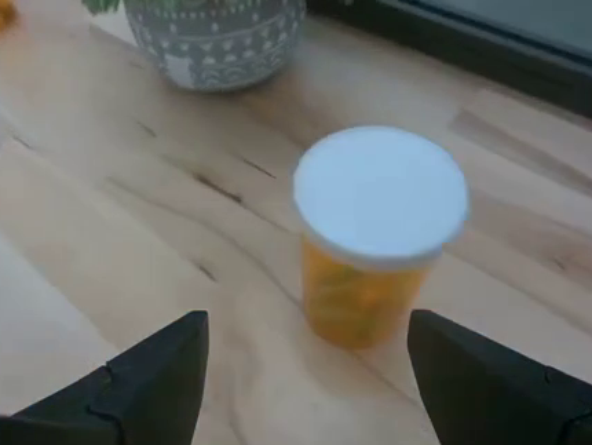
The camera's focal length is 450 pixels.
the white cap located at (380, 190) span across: 0.043 meters
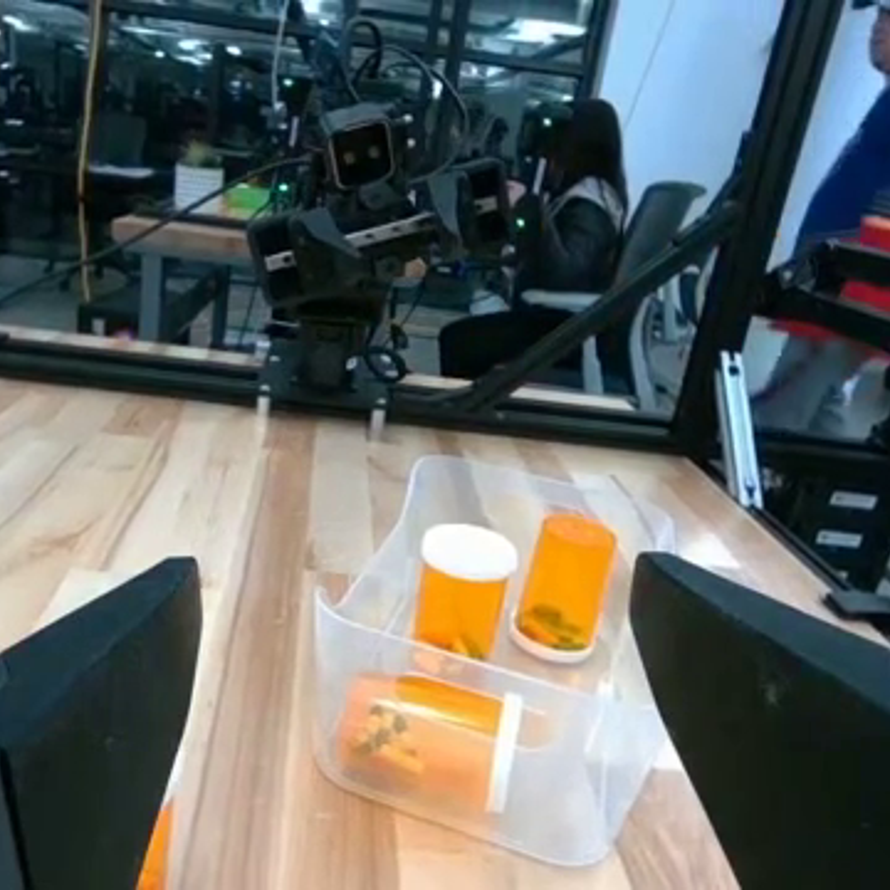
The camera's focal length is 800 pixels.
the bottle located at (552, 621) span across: 0.039 meters
